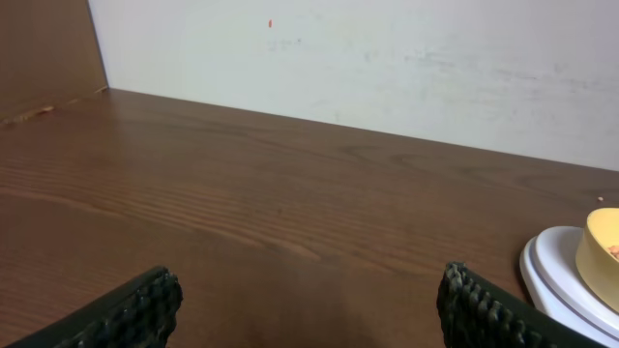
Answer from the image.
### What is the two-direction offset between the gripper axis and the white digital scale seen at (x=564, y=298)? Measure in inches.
right by 8.7 inches, down by 5.6 inches

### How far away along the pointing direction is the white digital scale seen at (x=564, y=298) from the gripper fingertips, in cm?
12.5 centimeters

